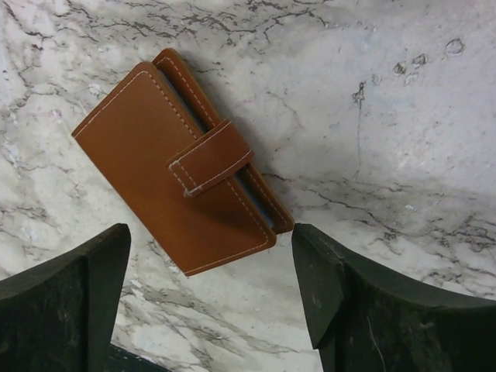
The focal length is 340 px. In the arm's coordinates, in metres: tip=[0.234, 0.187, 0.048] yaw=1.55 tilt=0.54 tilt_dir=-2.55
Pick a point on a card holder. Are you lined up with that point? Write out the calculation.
Card holder: at (170, 154)
Going straight down, the gripper lands at: (224, 212)
Offset right in the picture ≈ -0.025 m
Offset up in the picture ≈ 0.027 m
Picture right, in the arm's axes = (cos(yaw), sin(yaw)) = (cos(1.55), sin(1.55)) = (0.021, 1.000)
Picture up, in the arm's axes = (-sin(yaw), cos(yaw)) = (-1.000, 0.021)
Move = offset right · picture right + offset up · picture up = -0.025 · (0.021, 1.000) + 0.027 · (-1.000, 0.021) = (-0.028, -0.024) m
New position = tip + move = (0.234, 0.187) + (-0.028, -0.024) = (0.206, 0.163) m
Length of the move = √((-0.028)² + (-0.024)²) = 0.037 m
Lined up (within 0.02 m)? 0.037 ≥ 0.02, so no
